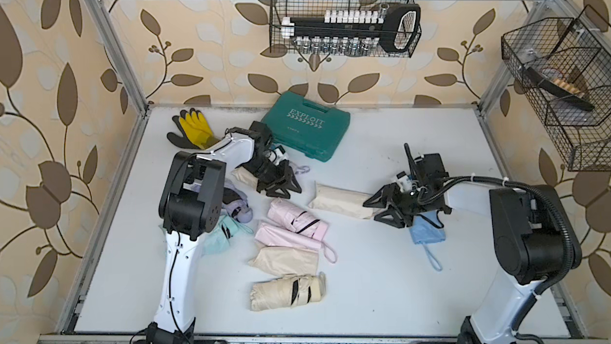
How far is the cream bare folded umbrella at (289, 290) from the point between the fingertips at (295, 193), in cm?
27.1
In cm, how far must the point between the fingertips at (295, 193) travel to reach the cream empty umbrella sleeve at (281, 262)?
20.0
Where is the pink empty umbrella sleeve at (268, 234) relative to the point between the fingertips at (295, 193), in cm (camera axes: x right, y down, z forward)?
-7.0, 8.8, -9.6
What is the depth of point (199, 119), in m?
1.173
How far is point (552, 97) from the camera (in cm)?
75.6
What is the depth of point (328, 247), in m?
0.917
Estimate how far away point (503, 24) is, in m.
1.022
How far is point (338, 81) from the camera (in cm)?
119.6
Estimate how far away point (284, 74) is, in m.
1.163
